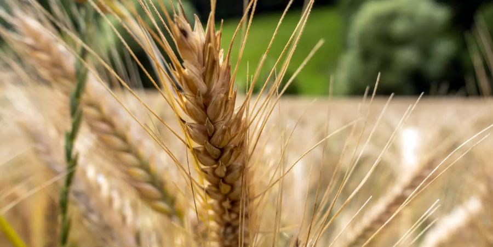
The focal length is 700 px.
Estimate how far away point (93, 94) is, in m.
0.247
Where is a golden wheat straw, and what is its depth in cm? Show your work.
Pixel: (99, 116)
Edges: (20, 18), (181, 216)
Apparent span = sqrt((181 - 20)**2 + (216 - 18)**2) = 255 px
True span ~ 9.0 cm
Depth = focal length * true span / apparent span = 700 * 9.0 / 255 = 24.7 cm
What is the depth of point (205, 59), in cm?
22.6
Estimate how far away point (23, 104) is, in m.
0.261
